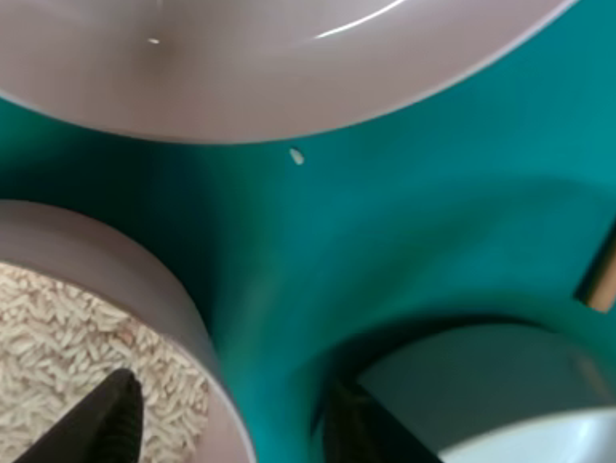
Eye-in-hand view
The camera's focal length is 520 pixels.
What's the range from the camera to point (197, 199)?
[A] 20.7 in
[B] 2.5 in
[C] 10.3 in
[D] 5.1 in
D
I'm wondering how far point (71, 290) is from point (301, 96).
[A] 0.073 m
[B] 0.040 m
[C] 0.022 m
A
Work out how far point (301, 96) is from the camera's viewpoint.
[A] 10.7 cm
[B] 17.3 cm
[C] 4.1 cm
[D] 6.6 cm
A
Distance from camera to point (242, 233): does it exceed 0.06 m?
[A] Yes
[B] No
A
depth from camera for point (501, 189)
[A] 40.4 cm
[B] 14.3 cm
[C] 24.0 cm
B
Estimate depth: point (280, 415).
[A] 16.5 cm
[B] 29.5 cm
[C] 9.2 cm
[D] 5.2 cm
A
